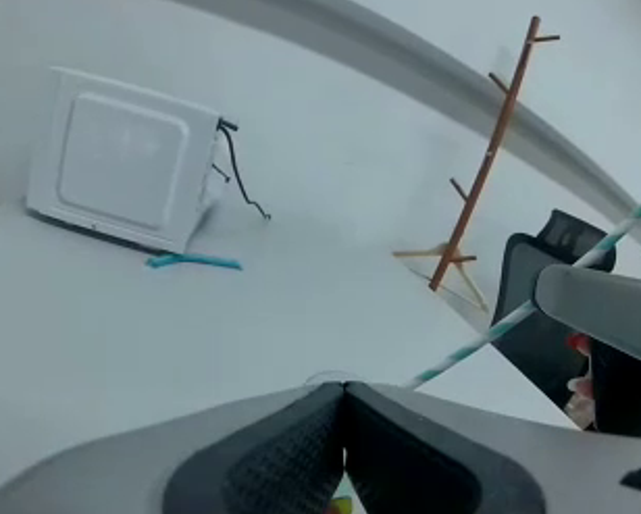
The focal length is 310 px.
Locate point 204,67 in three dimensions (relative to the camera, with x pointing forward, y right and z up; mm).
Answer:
(867, -374, 593)

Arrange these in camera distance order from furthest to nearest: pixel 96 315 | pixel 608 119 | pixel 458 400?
1. pixel 608 119
2. pixel 458 400
3. pixel 96 315

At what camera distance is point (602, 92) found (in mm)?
1044

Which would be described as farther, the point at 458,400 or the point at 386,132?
the point at 386,132

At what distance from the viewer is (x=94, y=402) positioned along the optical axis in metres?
0.228

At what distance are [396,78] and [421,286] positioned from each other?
735 millimetres

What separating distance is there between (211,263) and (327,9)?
0.893 metres

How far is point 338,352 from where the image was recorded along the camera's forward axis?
0.432 meters

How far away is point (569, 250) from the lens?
0.982m

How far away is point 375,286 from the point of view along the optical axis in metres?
0.732

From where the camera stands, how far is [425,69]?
3.279 ft

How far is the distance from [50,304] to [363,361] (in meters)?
0.399

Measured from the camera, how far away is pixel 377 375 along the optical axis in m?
0.410

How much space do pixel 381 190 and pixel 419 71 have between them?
0.467 meters

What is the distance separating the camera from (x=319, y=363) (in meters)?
0.399

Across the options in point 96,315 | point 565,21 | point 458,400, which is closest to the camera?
point 96,315

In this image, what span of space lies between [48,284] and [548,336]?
4.607 ft

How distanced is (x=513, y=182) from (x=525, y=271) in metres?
0.452

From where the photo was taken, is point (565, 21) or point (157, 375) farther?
point (565, 21)

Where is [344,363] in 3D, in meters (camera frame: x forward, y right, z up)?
(0.416, 0.031, -0.144)

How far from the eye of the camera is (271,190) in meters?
1.051

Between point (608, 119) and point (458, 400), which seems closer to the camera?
point (458, 400)

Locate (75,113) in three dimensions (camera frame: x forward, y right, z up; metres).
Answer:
(0.378, -0.369, 0.207)
